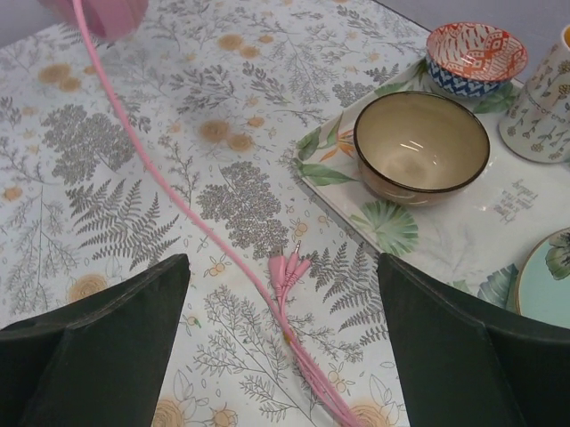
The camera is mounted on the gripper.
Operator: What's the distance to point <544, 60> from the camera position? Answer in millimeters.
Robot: About 346 mm from the camera.
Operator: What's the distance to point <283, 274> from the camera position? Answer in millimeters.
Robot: About 343 mm from the camera.
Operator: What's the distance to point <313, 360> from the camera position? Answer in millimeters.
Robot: About 314 mm from the camera.
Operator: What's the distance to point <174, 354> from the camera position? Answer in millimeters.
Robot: About 319 mm from the camera.
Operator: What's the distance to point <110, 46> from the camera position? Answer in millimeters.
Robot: About 543 mm from the camera.
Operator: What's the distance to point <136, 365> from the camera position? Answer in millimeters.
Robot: About 99 mm from the camera.
